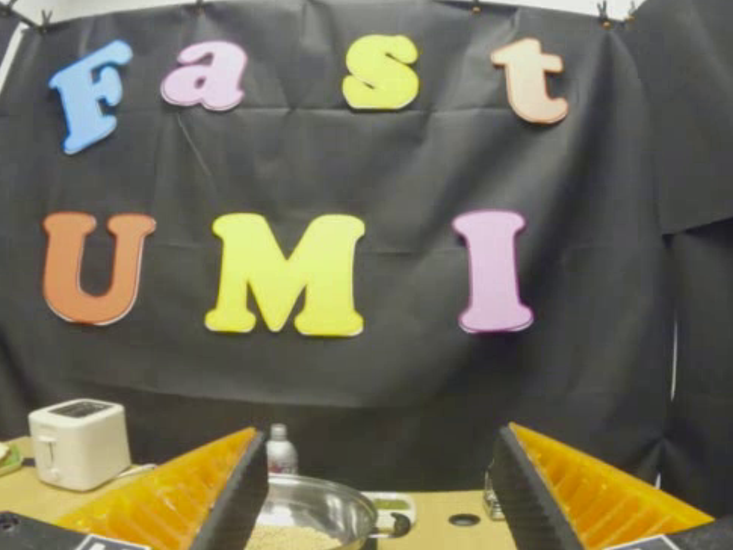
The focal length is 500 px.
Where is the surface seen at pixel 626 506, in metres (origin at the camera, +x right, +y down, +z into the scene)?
(0.063, 0.066, 0.094)

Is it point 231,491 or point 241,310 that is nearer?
point 231,491

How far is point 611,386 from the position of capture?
98.9cm

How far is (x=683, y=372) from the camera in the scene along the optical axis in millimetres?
906

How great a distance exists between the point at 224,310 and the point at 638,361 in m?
0.972

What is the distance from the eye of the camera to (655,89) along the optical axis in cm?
101.1

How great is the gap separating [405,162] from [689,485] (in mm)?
1103

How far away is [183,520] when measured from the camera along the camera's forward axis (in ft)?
0.327

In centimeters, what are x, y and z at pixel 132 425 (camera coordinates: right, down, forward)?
(-57.0, 42.4, 103.4)

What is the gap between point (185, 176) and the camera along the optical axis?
1.108 meters

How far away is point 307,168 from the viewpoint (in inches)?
44.41

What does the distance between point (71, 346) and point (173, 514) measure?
1.173 meters

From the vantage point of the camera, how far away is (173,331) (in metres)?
1.076

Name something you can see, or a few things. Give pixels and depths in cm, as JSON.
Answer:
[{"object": "pot", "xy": [312, 512], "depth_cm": 61.0}]

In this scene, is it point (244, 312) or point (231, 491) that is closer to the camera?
point (231, 491)

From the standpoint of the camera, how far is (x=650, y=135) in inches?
41.44

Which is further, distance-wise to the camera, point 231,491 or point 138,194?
point 138,194

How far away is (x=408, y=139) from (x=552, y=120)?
1.228 ft
